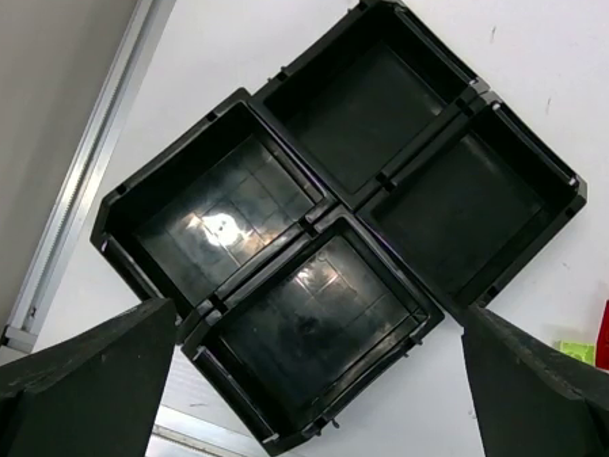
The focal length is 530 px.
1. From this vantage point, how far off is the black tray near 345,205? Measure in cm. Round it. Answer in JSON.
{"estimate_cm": 41}
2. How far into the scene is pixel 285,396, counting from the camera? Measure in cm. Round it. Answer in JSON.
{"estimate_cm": 47}
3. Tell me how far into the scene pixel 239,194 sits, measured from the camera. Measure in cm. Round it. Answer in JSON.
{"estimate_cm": 49}
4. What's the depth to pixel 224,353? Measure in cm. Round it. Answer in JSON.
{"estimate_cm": 46}
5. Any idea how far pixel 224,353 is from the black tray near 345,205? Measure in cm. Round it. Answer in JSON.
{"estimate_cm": 17}
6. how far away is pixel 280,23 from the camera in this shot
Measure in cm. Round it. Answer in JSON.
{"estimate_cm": 52}
